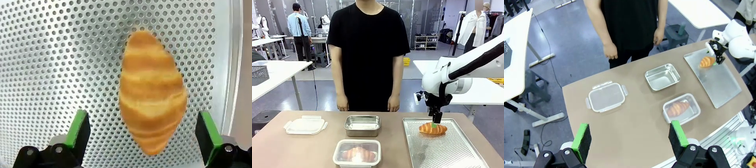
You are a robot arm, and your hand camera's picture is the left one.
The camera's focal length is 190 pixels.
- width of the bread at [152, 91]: 66 mm
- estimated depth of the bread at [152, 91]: 166 mm
